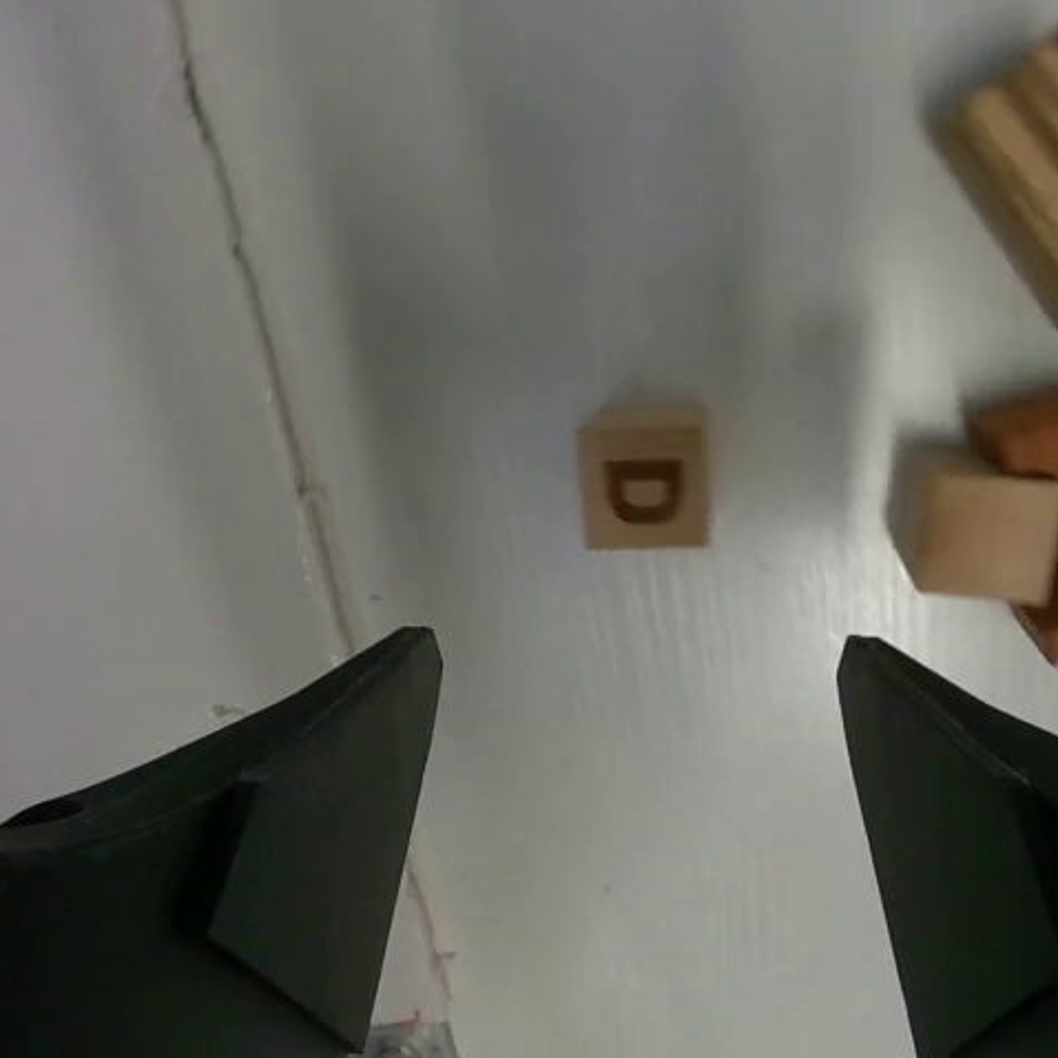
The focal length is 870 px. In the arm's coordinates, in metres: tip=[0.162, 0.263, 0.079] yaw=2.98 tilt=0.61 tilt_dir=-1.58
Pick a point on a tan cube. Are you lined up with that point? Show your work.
Tan cube: pixel (642, 459)
Going straight down, the gripper lands at: (661, 561)
Gap right in the image ≈ -0.004 m
Gap up in the image ≈ 0.025 m
Image right, in the arm's axes = (cos(yaw), sin(yaw)) = (cos(2.98), sin(2.98)) = (-0.987, 0.161)
Image up, in the arm's axes = (-sin(yaw), cos(yaw)) = (-0.161, -0.987)
Move = gap right * image right + gap up * image up = -0.004 * (-0.987, 0.161) + 0.025 * (-0.161, -0.987) = (0.000, -0.025) m
Target = tip + move = (0.162, 0.263) + (0.000, -0.025) = (0.162, 0.238) m
Distance to move = sqrt(0.000^2 + (-0.025)^2) = 0.025 m
Lined up (within 0.02 m)? 0.025 >= 0.02, so no
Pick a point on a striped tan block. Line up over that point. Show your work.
Striped tan block: pixel (1056, 151)
Going straight down, the gripper lands at: (661, 561)
Gap right in the image ≈ 0.081 m
Gap up in the image ≈ 0.089 m
Image right, in the arm's axes = (cos(yaw), sin(yaw)) = (cos(2.98), sin(2.98)) = (-0.987, 0.161)
Image up, in the arm's axes = (-sin(yaw), cos(yaw)) = (-0.161, -0.987)
Move = gap right * image right + gap up * image up = 0.081 * (-0.987, 0.161) + 0.089 * (-0.161, -0.987) = (-0.094, -0.075) m
Target = tip + move = (0.162, 0.263) + (-0.094, -0.075) = (0.068, 0.188) m
Distance to move = sqrt((-0.094)^2 + (-0.075)^2) = 0.120 m
Lined up before the move (within 0.02 m)? 0.120 >= 0.02, so no
